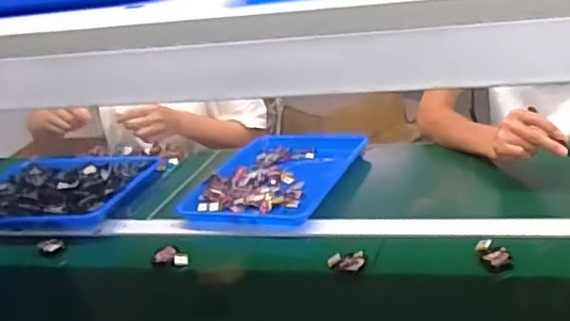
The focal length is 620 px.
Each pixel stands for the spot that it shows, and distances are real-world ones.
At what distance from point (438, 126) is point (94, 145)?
746 mm

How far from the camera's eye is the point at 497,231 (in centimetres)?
82.9

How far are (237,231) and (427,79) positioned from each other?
66.1 centimetres

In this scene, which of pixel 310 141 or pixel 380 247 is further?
pixel 310 141

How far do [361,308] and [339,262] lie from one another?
69 millimetres

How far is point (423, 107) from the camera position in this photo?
3.837 ft

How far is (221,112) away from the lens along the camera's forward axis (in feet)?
4.48

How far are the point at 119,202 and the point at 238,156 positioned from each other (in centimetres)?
22.9

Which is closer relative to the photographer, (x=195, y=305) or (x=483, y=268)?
(x=483, y=268)

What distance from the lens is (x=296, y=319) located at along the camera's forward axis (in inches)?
59.11

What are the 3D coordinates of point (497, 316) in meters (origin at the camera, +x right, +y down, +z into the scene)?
(0.415, 0.305, 1.163)

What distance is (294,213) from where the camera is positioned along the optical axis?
3.200ft

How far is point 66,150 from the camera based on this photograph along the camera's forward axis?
1.38 meters

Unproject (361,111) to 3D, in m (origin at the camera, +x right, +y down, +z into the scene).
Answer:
(0.324, -0.207, 2.644)

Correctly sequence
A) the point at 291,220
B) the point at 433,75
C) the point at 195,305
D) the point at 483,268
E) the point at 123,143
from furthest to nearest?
the point at 195,305, the point at 123,143, the point at 291,220, the point at 483,268, the point at 433,75

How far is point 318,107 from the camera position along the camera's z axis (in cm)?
261.4

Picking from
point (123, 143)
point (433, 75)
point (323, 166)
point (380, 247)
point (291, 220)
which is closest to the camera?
point (433, 75)

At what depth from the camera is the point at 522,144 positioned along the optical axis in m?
0.90

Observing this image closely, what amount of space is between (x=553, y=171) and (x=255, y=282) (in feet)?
2.66

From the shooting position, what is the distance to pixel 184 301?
1581 mm

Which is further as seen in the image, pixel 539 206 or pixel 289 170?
pixel 289 170

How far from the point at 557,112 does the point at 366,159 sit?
1.165 feet

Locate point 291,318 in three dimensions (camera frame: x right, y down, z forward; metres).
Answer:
(0.017, 0.386, 1.515)
